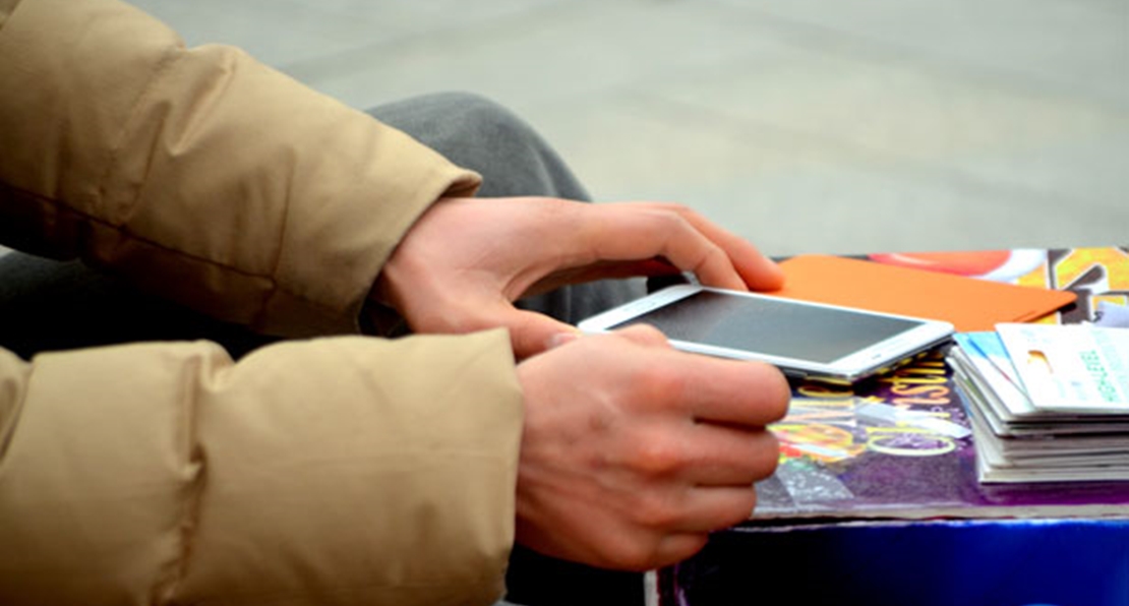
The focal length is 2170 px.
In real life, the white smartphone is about 0.130 m long.
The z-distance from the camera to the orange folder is 0.837 m.
